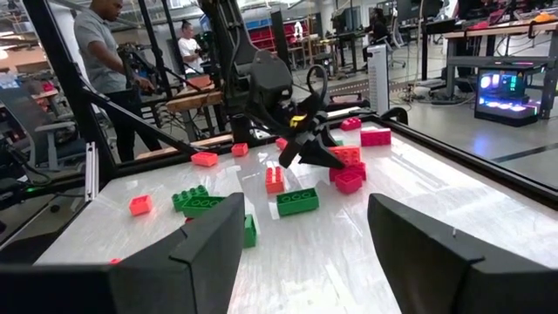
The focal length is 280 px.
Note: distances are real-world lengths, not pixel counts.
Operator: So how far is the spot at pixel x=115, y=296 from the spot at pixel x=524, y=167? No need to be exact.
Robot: Around 109 inches.
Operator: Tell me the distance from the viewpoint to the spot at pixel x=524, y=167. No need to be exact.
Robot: 82 inches or so.
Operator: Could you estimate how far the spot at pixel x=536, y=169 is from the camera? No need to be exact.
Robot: About 80 inches from the camera.
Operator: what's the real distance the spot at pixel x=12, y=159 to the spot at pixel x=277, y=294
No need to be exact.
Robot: I get 31 inches.
